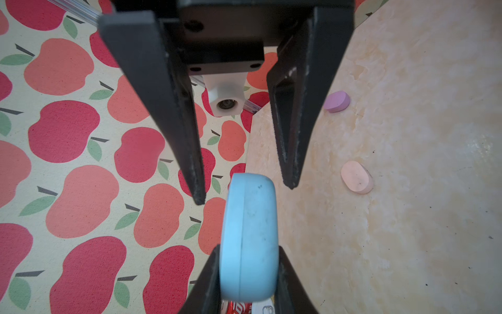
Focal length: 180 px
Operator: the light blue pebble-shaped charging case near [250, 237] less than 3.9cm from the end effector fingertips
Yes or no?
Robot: Yes.
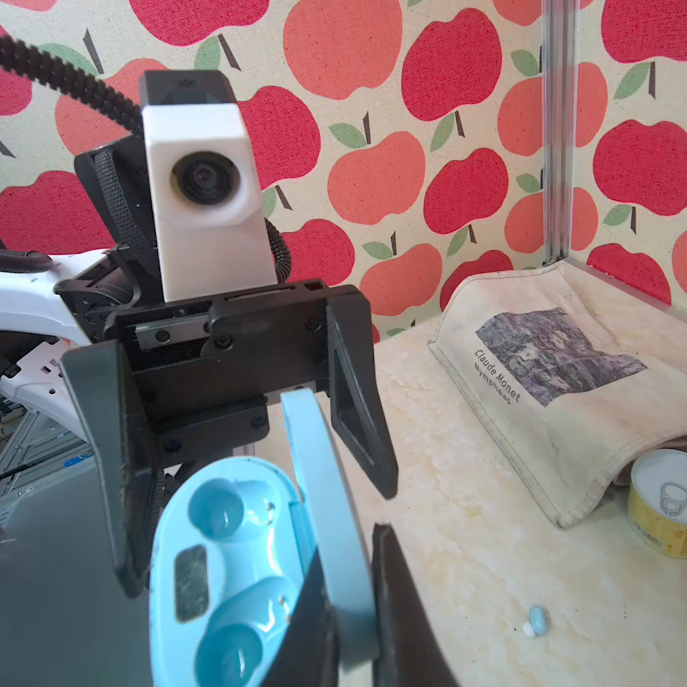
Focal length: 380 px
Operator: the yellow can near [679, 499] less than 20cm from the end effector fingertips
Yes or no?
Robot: No.
